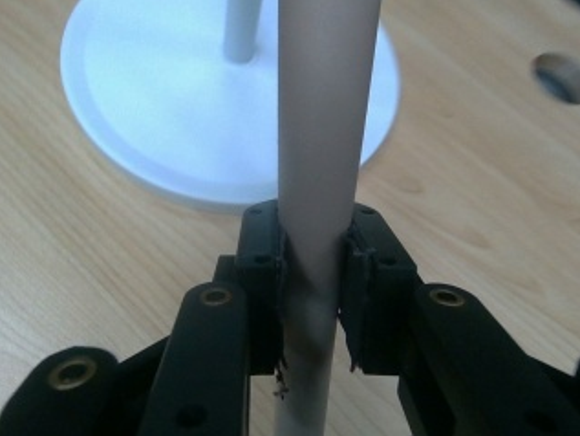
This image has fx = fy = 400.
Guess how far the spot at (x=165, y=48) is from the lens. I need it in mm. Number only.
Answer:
240
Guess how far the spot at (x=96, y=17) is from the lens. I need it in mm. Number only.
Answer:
238
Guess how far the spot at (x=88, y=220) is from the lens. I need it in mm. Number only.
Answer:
202
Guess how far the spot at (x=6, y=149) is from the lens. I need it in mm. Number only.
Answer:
207
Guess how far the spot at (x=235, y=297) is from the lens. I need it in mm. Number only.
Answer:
70
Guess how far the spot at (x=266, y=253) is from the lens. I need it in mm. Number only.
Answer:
78
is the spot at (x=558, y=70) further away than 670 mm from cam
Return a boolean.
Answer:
false
